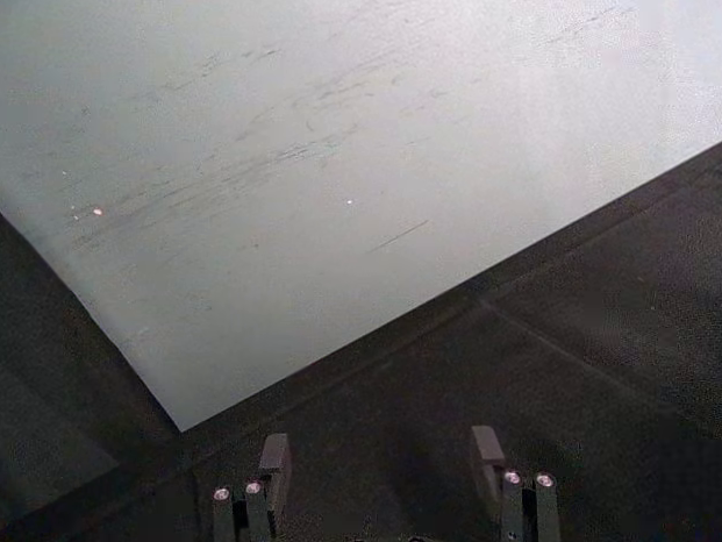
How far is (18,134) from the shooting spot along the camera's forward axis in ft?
1.824

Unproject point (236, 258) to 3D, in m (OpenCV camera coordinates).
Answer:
(-0.187, -0.019, 0.691)

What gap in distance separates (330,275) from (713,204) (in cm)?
50.5

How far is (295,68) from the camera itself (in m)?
0.633

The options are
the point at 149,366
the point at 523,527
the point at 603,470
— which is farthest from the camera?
the point at 149,366

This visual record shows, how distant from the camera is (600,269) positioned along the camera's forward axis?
1.325 feet

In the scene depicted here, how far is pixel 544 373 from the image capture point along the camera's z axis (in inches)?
12.96

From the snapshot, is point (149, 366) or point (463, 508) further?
point (149, 366)

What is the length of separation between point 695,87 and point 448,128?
554 mm

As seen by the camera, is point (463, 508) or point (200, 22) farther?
point (200, 22)

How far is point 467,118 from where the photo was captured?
74.2 centimetres

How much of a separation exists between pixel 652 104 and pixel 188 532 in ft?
3.288

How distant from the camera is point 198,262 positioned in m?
0.675

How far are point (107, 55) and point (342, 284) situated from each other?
45.3cm

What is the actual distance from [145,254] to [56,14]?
0.306 m

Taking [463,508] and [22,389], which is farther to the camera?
[22,389]

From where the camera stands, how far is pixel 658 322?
33.5 centimetres

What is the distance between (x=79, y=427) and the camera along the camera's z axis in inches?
23.71

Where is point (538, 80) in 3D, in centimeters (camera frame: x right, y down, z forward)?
(30.0, -32.1, 76.4)

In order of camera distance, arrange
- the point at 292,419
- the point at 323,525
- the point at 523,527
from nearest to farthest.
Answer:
the point at 523,527 < the point at 323,525 < the point at 292,419

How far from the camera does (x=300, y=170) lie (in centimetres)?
68.0

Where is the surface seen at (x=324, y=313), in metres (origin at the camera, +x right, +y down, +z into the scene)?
(-0.060, 0.071, 0.769)

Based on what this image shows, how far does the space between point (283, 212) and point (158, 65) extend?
0.251 m
